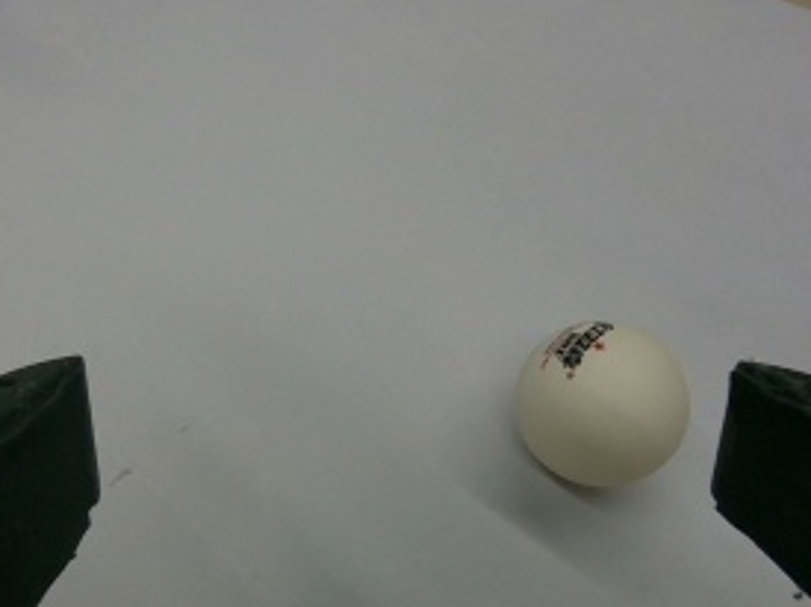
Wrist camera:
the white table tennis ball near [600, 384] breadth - 3.8 centimetres
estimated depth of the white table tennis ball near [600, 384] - 14.0 centimetres
